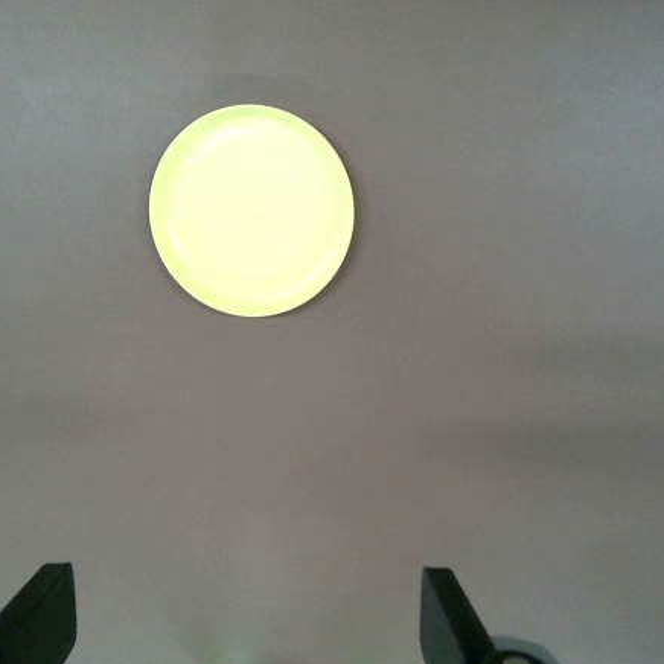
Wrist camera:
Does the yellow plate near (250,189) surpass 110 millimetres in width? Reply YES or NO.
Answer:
YES
